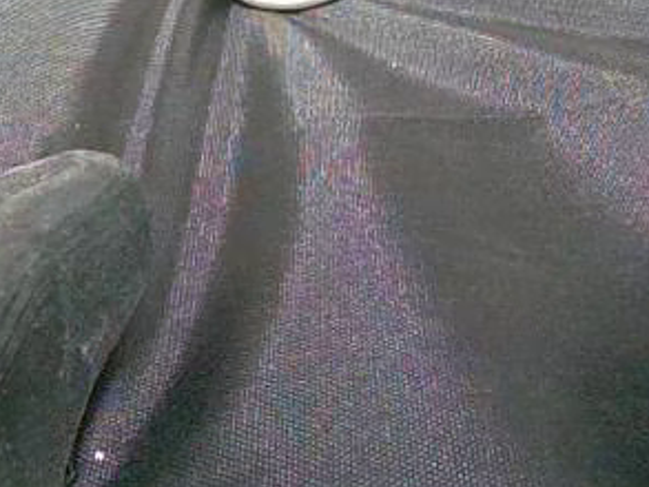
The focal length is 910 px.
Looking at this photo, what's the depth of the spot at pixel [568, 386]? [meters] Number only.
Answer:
0.099
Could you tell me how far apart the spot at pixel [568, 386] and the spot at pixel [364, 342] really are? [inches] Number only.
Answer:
0.9
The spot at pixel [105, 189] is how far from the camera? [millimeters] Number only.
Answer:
89
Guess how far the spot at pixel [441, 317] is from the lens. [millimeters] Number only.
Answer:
106
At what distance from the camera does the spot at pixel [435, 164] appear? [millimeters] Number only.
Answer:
127
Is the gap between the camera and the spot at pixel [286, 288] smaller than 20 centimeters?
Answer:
Yep
